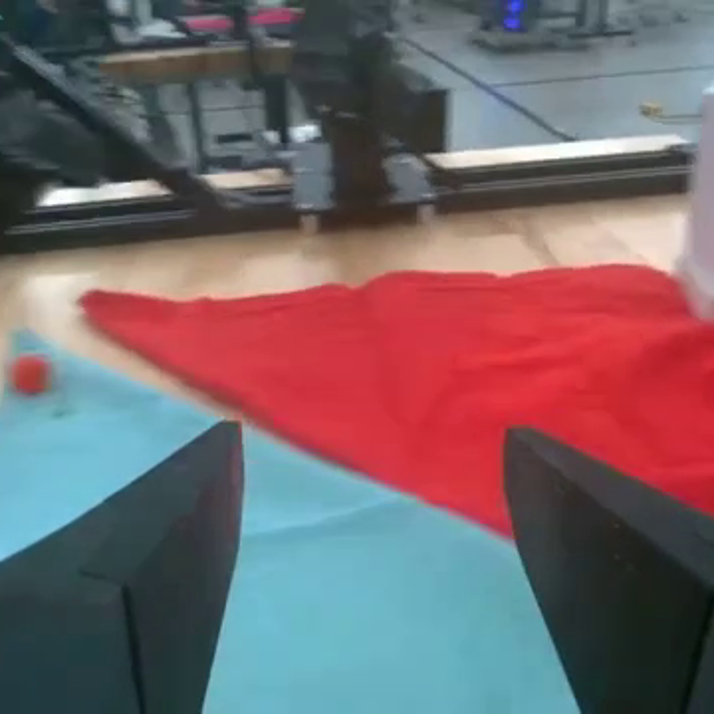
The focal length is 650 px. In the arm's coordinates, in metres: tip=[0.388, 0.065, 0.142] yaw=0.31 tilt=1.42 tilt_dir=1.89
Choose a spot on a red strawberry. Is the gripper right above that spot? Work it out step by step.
Red strawberry: at (32, 369)
Where the gripper would land: below the picture
Offset right in the picture: about -0.196 m
Offset up in the picture: about 0.248 m
Picture right, in the arm's axes = (cos(yaw), sin(yaw)) = (cos(0.31), sin(0.31)) = (0.952, 0.305)
Picture up, in the arm's axes = (-sin(yaw), cos(yaw)) = (-0.305, 0.952)
Move = offset right * picture right + offset up * picture up = -0.196 * (0.952, 0.305) + 0.248 * (-0.305, 0.952) = (-0.262, 0.176) m
New position = tip + move = (0.388, 0.065) + (-0.262, 0.176) = (0.126, 0.241) m
Distance to move = sqrt((-0.262)^2 + 0.176^2) = 0.316 m
Lined up (within 0.02 m)? 0.316 >= 0.02, so no
